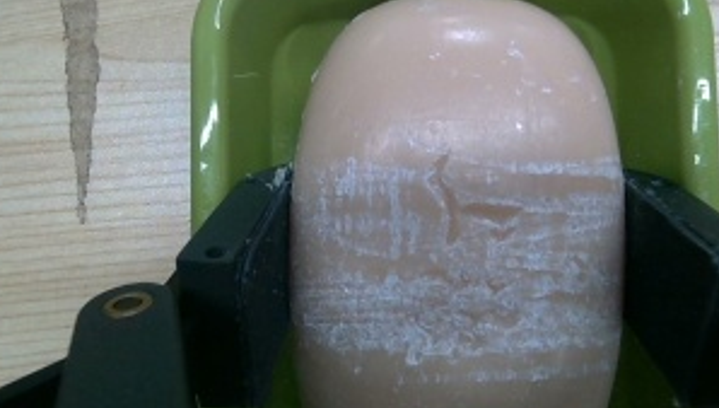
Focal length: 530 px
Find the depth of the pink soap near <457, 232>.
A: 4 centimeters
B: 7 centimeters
B
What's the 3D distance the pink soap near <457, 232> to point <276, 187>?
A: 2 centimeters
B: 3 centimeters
B
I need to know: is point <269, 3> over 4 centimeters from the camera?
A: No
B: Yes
B
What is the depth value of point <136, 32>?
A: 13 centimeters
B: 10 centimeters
A
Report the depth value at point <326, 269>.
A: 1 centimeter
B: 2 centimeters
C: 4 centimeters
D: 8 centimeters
D
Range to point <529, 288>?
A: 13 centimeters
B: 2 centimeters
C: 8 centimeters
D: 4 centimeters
C
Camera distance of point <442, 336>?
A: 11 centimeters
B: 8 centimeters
B
